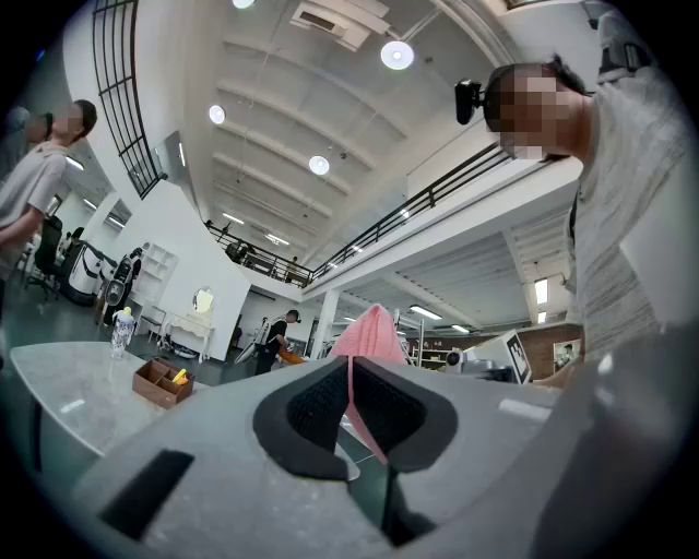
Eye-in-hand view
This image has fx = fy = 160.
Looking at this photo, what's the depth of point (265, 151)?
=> about 3975 millimeters
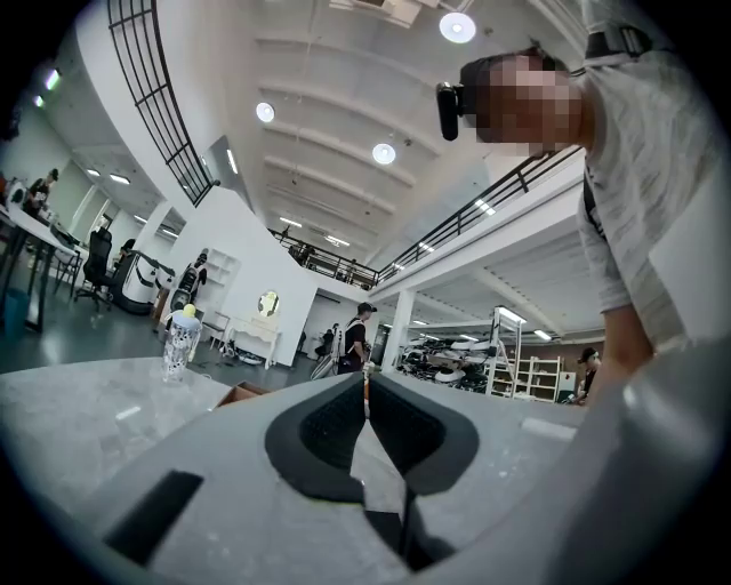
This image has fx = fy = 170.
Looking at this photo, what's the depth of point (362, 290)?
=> about 5760 millimeters
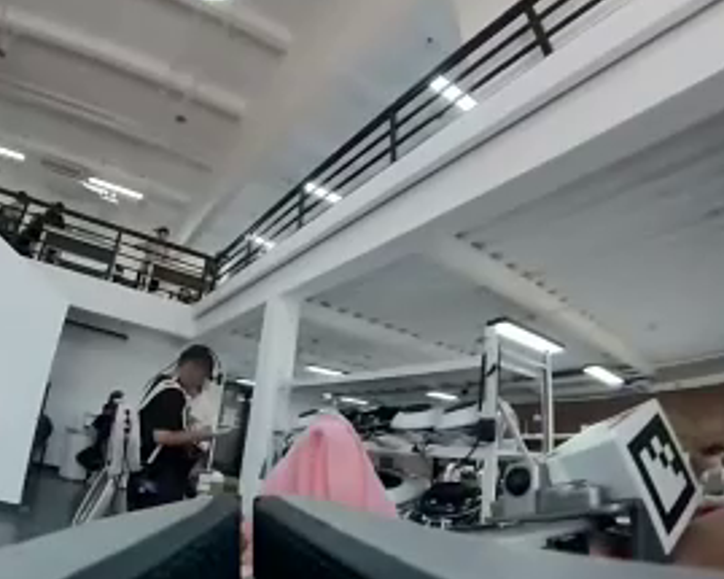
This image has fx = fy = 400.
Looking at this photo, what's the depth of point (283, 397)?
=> about 3352 millimeters
